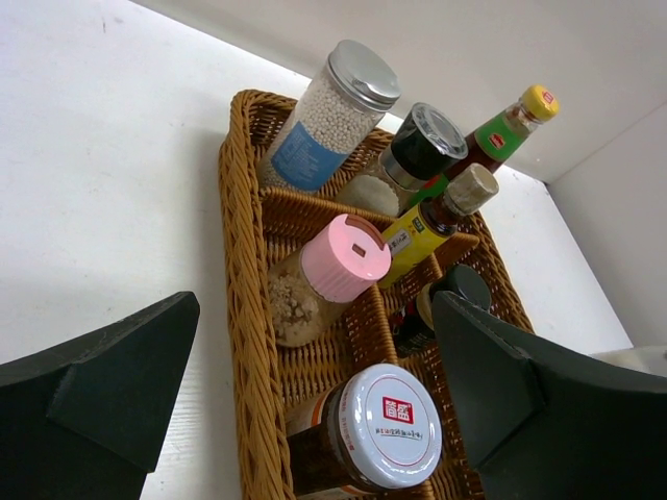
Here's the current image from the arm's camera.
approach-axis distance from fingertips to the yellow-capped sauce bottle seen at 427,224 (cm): 14
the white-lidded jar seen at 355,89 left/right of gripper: right
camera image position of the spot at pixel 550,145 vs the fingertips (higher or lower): higher
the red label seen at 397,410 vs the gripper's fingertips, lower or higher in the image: lower
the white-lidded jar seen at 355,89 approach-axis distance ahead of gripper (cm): 18
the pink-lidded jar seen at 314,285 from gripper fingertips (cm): 10
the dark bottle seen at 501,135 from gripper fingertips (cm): 30
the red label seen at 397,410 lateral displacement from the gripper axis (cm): 4 to the right
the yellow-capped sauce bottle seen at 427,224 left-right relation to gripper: right
